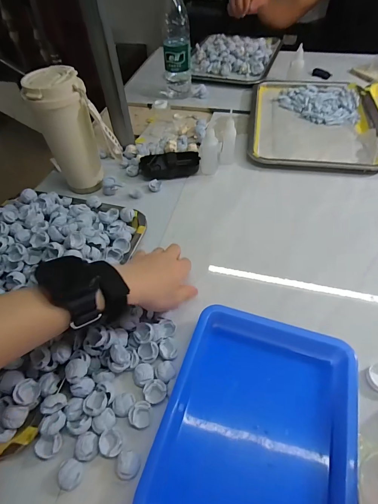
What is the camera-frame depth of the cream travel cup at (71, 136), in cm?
49.6
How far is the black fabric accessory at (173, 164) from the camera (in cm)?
56.4
